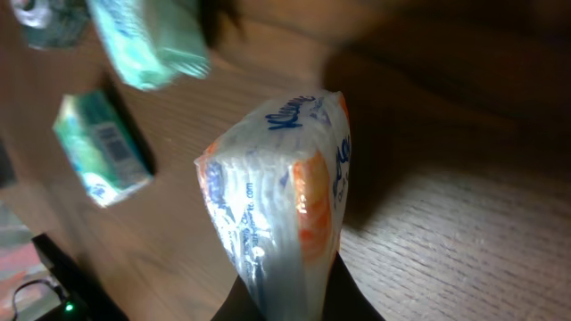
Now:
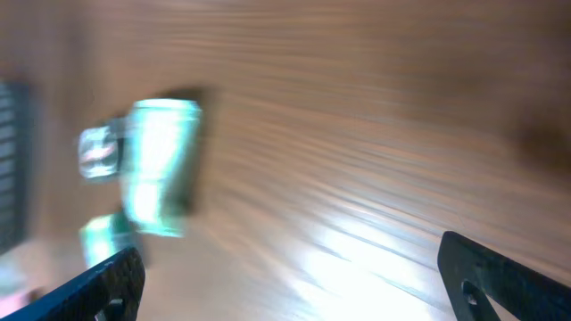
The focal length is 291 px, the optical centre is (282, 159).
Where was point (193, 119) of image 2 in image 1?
out of view
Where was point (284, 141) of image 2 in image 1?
out of view
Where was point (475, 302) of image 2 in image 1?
on the gripper
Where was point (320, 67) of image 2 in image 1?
out of view
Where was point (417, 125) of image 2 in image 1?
out of view
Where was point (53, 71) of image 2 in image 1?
out of view
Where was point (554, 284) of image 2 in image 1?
on the gripper
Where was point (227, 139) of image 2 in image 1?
out of view
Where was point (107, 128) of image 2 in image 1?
out of view
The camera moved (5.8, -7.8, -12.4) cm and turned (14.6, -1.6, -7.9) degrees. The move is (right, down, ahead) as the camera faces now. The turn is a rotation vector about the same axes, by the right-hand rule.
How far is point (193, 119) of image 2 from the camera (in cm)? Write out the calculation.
Match in image 1: out of view, so can't triangulate
Depth by eye: about 24.9 cm
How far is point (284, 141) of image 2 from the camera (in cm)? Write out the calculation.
Match in image 1: out of view, so can't triangulate
Depth by eye: about 19.7 cm
